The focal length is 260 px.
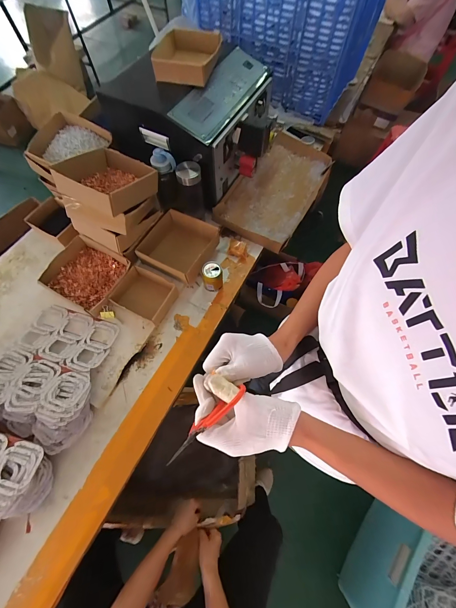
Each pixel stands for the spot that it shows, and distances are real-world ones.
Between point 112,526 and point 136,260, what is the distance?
78.7 cm

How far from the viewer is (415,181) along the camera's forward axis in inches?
9.95

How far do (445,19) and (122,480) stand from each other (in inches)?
104.37

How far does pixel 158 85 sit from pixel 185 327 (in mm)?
704

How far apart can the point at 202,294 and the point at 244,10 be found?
0.998 m

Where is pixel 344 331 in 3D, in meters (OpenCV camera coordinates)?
(0.148, 0.035, 0.327)

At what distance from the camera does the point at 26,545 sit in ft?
1.859

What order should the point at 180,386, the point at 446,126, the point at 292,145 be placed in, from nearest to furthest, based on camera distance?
the point at 446,126, the point at 180,386, the point at 292,145

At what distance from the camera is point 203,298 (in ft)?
2.715

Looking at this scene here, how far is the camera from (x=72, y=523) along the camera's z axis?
59.4cm

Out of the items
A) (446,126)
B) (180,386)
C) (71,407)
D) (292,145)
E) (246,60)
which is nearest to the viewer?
(446,126)

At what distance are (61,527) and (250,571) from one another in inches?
20.74

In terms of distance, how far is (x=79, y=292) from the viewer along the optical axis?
772 mm

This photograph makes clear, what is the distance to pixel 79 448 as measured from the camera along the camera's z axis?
2.100 ft

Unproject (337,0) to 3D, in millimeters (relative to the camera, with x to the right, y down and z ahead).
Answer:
(338, -937, 795)

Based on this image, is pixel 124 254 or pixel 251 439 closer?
pixel 251 439

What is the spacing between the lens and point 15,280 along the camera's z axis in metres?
0.817

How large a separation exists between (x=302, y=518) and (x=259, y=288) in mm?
1014

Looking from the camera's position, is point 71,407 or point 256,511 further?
point 256,511

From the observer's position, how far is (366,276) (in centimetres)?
30.1

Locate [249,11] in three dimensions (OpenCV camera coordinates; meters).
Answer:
(0.075, -1.010, 0.889)

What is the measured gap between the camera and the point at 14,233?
1089mm

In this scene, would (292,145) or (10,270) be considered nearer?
(10,270)
